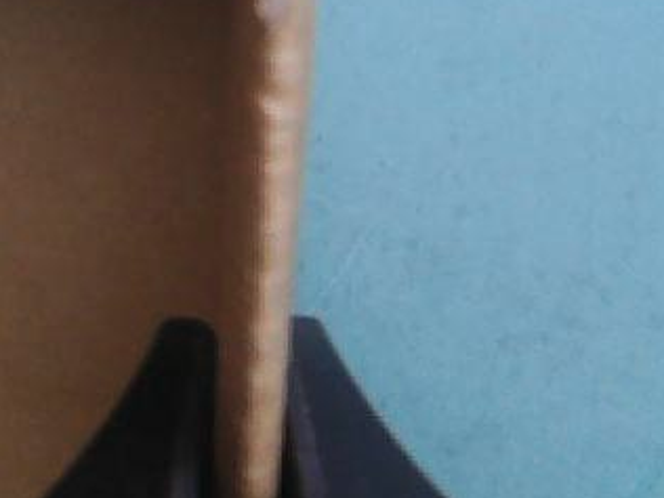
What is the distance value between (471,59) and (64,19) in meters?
0.122

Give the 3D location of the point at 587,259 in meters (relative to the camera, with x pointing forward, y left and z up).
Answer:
(0.240, -0.056, -0.002)

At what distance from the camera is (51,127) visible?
144 millimetres

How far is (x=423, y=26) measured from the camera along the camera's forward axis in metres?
0.239

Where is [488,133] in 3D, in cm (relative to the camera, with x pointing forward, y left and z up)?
(23.9, -3.5, 2.6)

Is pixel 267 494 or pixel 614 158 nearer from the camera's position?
pixel 267 494

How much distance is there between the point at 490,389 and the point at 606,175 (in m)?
0.055

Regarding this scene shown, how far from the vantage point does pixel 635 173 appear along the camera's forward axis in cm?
24.3

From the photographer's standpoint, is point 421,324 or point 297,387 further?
point 421,324

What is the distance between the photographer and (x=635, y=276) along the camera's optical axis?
0.791 feet

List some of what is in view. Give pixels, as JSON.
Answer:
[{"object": "upright wall", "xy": [270, 154]}]

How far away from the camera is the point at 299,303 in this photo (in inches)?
9.13

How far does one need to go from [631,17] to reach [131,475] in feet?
0.637

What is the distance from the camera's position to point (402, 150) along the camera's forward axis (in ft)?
0.777

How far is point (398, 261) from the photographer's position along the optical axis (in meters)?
0.235

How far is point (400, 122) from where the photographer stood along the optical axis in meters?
0.237

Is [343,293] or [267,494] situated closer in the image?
[267,494]

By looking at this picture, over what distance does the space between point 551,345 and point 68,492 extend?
0.553 ft
